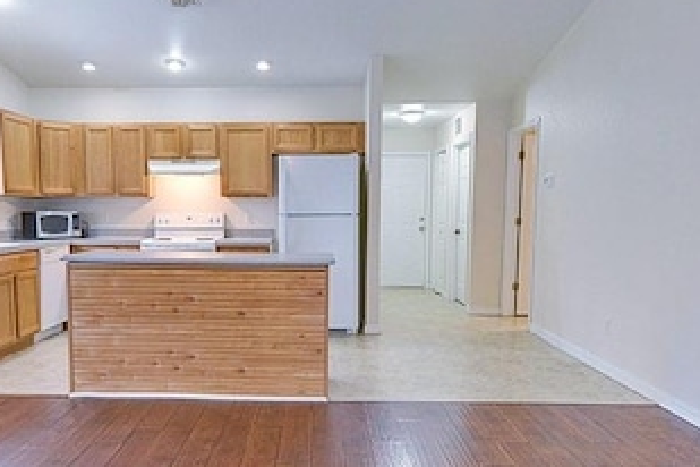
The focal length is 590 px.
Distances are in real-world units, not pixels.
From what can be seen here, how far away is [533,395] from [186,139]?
4.15 meters

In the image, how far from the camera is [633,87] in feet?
14.2

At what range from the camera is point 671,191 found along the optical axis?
3.80 m

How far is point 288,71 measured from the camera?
6066 millimetres

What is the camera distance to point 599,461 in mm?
2902

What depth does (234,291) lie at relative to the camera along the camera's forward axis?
3.58 metres

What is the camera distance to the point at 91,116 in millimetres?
6322

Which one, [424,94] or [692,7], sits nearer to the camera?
[692,7]

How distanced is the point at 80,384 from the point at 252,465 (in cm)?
156

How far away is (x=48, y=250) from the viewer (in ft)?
17.2

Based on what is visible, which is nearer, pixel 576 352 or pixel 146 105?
pixel 576 352

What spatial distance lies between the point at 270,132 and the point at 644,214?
3563 mm

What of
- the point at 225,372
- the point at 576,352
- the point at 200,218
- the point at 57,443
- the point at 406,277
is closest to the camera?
the point at 57,443

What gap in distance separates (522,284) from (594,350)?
7.22 feet

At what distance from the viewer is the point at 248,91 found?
6407 mm

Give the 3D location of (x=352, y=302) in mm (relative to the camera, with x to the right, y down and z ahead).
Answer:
(-13, 686, 5679)

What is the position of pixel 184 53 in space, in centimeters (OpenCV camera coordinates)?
(-162, -171, 560)

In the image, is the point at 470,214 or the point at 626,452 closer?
the point at 626,452

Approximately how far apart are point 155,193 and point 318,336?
3491mm

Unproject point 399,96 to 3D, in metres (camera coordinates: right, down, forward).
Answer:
(0.51, -1.52, 6.79)

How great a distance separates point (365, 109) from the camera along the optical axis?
6.14m

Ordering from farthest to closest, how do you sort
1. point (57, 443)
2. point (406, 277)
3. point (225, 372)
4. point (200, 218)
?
point (406, 277) > point (200, 218) > point (225, 372) > point (57, 443)

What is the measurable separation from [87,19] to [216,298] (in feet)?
9.62
